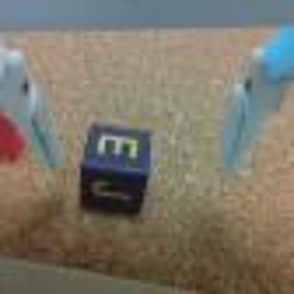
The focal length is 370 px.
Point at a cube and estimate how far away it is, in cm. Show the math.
Position in the image: (117, 169)
Edges: (109, 207), (120, 130)
Size in the image = √((120 − 109)² + (207 − 130)²) = 78 px
Real size ≈ 4.2 cm
Distance from the camera = focal length × real size ÷ size in the image = 370 × 4.2 ÷ 78 = 19.9 cm
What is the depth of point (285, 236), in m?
0.21
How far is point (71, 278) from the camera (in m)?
0.19
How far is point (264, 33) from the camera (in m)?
0.40
